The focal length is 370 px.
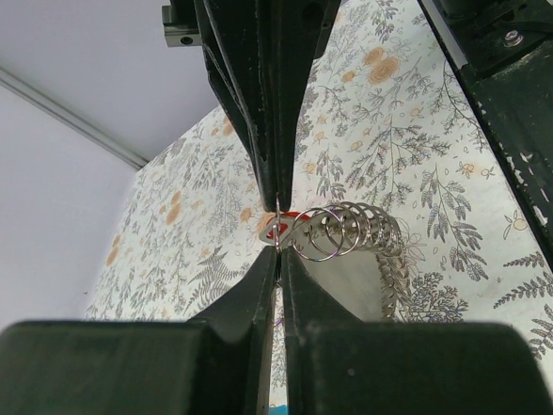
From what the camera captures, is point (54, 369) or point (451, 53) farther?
point (451, 53)

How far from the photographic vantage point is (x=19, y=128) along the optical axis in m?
0.763

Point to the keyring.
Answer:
(337,232)

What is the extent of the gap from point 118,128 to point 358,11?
2.024ft

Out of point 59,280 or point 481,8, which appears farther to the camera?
point 59,280

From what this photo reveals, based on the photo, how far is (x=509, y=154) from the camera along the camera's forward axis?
0.862 feet

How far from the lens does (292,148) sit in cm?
14.8

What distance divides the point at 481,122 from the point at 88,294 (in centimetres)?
72.4

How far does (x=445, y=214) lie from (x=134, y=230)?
60.2 cm

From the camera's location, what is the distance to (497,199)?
0.254 metres

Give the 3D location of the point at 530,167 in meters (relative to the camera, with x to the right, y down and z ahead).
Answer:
(0.177, -0.027, 0.247)

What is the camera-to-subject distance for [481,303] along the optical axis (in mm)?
228

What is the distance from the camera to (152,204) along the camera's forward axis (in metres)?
0.723

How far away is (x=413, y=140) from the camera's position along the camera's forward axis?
33.7 cm

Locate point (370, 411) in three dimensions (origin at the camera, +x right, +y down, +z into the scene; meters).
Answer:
(0.008, 0.017, 0.029)

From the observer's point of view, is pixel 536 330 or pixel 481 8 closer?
pixel 536 330

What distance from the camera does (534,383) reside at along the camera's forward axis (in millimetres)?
30

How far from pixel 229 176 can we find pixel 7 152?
490 millimetres
